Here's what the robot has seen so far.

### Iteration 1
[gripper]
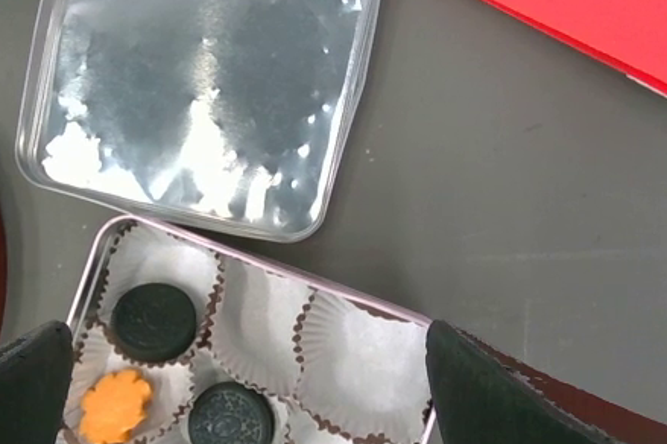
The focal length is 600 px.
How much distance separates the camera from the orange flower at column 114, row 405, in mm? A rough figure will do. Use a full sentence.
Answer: The distance from the camera to the orange flower at column 114, row 405 comes out to 322 millimeters.

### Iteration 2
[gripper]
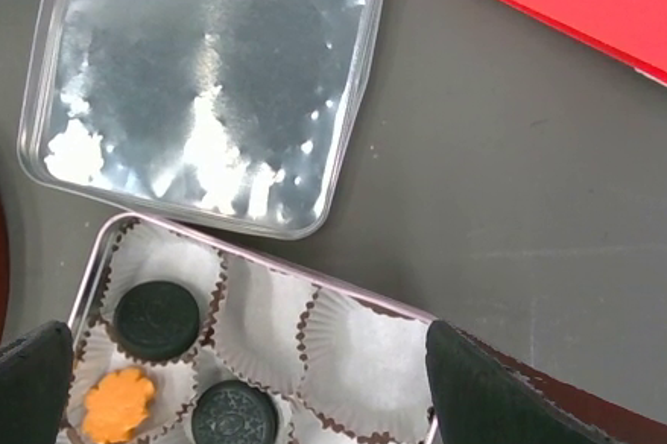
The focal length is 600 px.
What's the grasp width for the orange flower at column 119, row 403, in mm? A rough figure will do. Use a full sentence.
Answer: In reality, the orange flower at column 119, row 403 is 45 millimeters wide.
